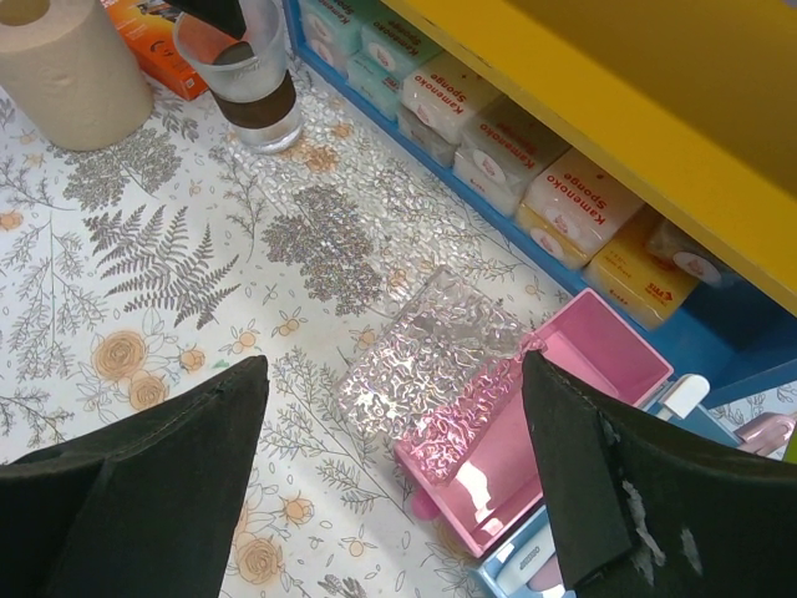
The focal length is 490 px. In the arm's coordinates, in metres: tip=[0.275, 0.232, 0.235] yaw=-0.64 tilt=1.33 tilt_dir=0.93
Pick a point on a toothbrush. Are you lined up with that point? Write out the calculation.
Toothbrush: pixel (532, 555)
Spot straight below the gripper: (394, 443)
Offset right in the image ≈ 0.086 m
Offset up in the image ≈ -0.056 m
Image right, in the arm's axes = (cos(yaw), sin(yaw)) = (cos(-0.64), sin(-0.64)) = (0.802, -0.597)
Image up, in the arm's axes = (-sin(yaw), cos(yaw)) = (0.597, 0.802)
Move = offset right * image right + offset up * image up = 0.086 * (0.802, -0.597) + (-0.056) * (0.597, 0.802) = (0.036, -0.096) m
New position = tip + move = (0.275, 0.232) + (0.036, -0.096) = (0.311, 0.136) m
Distance to move = sqrt(0.036^2 + (-0.096)^2) = 0.103 m
Lined up (within 0.02 m)? 0.103 >= 0.02, so no
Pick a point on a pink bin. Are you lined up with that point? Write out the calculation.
Pink bin: pixel (493, 488)
Spot straight below the gripper: (394, 443)
Offset right in the image ≈ 0.069 m
Offset up in the image ≈ -0.014 m
Image right, in the arm's axes = (cos(yaw), sin(yaw)) = (cos(-0.64), sin(-0.64)) = (0.802, -0.597)
Image up, in the arm's axes = (-sin(yaw), cos(yaw)) = (0.597, 0.802)
Move = offset right * image right + offset up * image up = 0.069 * (0.802, -0.597) + (-0.014) * (0.597, 0.802) = (0.047, -0.052) m
New position = tip + move = (0.275, 0.232) + (0.047, -0.052) = (0.322, 0.180) m
Distance to move = sqrt(0.047^2 + (-0.052)^2) = 0.070 m
Lined up (within 0.02 m)? 0.070 >= 0.02, so no
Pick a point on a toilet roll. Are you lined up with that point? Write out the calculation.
Toilet roll: pixel (70, 74)
Spot straight below the gripper: (394, 443)
Offset right in the image ≈ -0.262 m
Offset up in the image ≈ 0.289 m
Image right, in the arm's axes = (cos(yaw), sin(yaw)) = (cos(-0.64), sin(-0.64)) = (0.802, -0.597)
Image up, in the arm's axes = (-sin(yaw), cos(yaw)) = (0.597, 0.802)
Move = offset right * image right + offset up * image up = -0.262 * (0.802, -0.597) + 0.289 * (0.597, 0.802) = (-0.038, 0.388) m
New position = tip + move = (0.275, 0.232) + (-0.038, 0.388) = (0.237, 0.620) m
Distance to move = sqrt((-0.038)^2 + 0.388^2) = 0.390 m
Lined up (within 0.02 m)? 0.390 >= 0.02, so no
